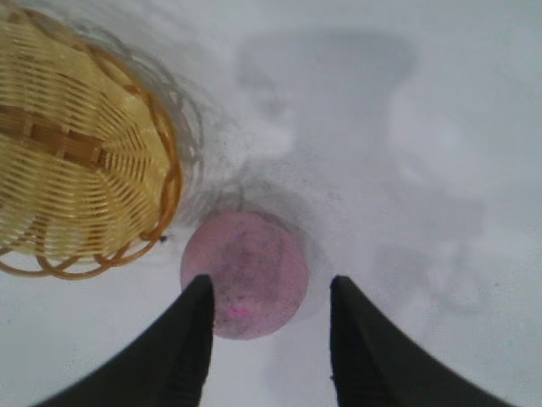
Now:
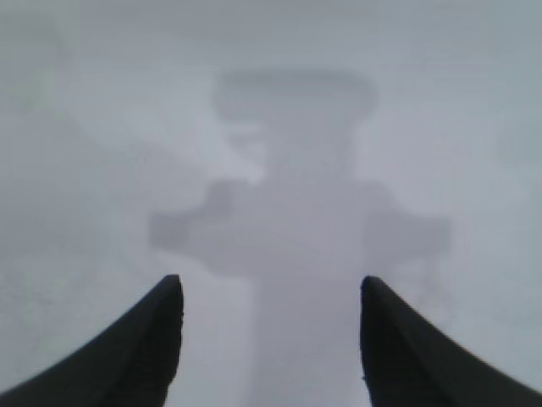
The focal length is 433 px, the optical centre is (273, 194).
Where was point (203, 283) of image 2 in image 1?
[503, 237]
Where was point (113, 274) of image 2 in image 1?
[409, 194]
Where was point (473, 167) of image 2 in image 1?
out of view
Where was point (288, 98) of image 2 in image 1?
out of view
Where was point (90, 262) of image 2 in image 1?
[390, 172]
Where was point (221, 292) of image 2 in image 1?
[518, 254]
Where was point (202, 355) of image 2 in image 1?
[465, 309]
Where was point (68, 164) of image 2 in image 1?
[415, 56]
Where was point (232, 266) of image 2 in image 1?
out of view
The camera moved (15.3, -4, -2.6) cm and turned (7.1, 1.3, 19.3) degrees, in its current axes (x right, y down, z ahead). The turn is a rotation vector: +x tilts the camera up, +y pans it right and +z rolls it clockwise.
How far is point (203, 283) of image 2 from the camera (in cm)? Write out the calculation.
Same point in image 1: (503, 237)
Lens distortion: small
Corrected for the turn = (503, 237) rotated by (-7.1, -1.3, -19.3) degrees = (503, 213)
Parallax in x = 503 - 203 = 300 px
Pixels from centre = 503 - 273 = 230 px
Depth = (focal length × move right - pixels from centre × move ahead) / parallax = (433 × 15.3 - 230 × (-2.6)) / 300 = (6624.9 - (-598)) / 300 = 7222.9 / 300 = 24.1 cm
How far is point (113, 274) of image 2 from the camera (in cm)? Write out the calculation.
Same point in image 1: (409, 194)
Lens distortion: small
Corrected for the turn = (409, 194) rotated by (-7.1, -1.3, -19.3) degrees = (400, 203)
Parallax in x = 400 - 113 = 287 px
Pixels from centre = 400 - 273 = 127 px
Depth = (focal length × move right - pixels from centre × move ahead) / parallax = (433 × 15.3 - 127 × (-2.6)) / 287 = (6624.9 - (-330.2)) / 287 = 6955.1 / 287 = 24.2 cm
